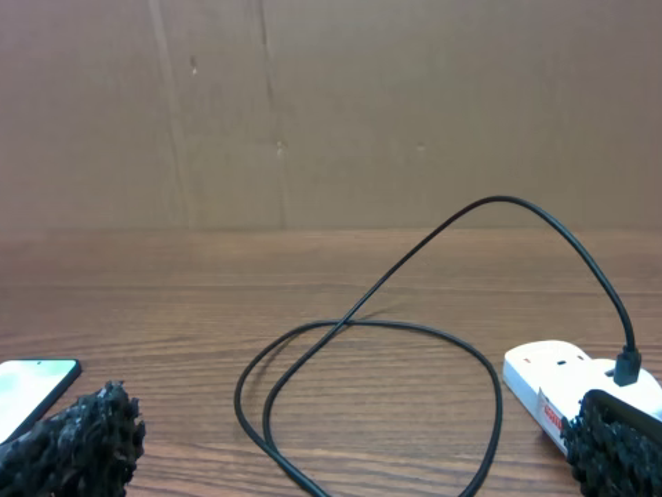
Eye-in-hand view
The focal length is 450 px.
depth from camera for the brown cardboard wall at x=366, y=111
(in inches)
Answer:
It's roughly 22.6 inches from the lens.
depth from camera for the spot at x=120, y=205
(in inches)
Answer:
It's roughly 27.2 inches from the lens.
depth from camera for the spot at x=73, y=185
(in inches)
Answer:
It's roughly 27.2 inches from the lens.
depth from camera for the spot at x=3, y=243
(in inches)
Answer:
It's roughly 27.2 inches from the lens.
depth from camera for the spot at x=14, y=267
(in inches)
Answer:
It's roughly 24.1 inches from the lens.
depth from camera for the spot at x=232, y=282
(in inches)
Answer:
It's roughly 20.7 inches from the lens.
